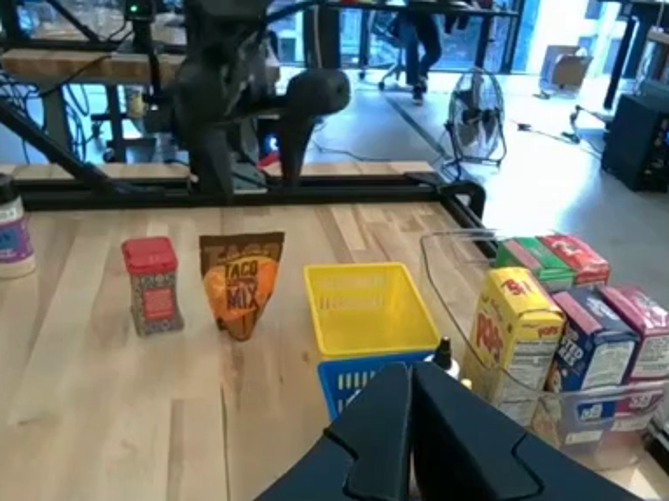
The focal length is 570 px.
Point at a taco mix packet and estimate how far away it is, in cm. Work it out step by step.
Position in the image: (240, 257)
Endpoints: (205, 288), (275, 285)
Apparent size = sqrt((275 - 205)**2 + (288 - 285)**2) = 70 px
Physical size ~ 6.8 cm
Distance from the camera = focal length * physical size / apparent size = 570 * 6.8 / 70 = 55.4 cm
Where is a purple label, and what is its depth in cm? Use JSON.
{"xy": [7, 243], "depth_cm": 62.1}
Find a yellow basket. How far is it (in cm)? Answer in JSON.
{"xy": [372, 322], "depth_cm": 62.8}
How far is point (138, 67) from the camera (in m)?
1.56
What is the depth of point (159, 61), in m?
1.57
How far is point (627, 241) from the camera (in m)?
2.77
